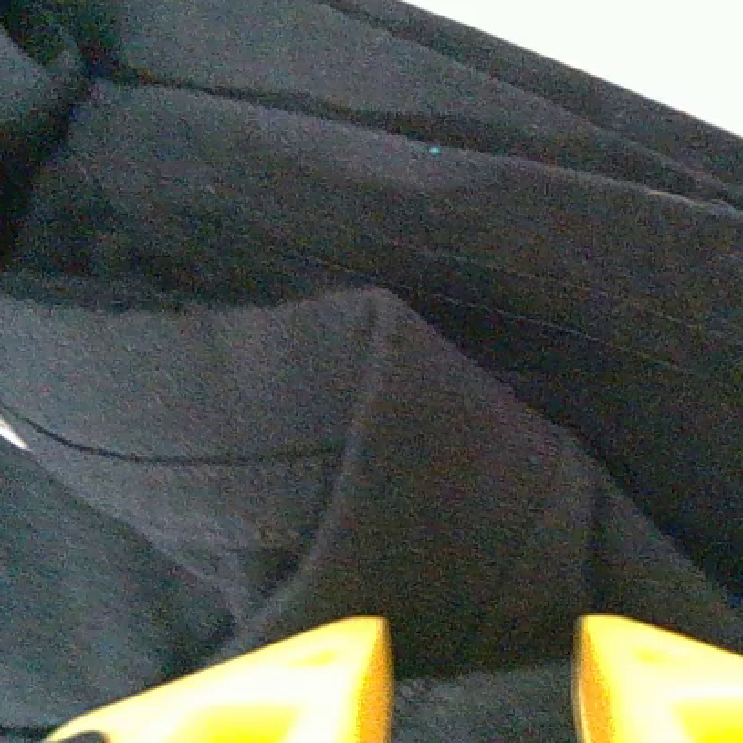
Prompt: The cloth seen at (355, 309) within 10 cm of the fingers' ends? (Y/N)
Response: Y.

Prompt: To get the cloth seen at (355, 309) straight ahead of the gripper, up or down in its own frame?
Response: Up.

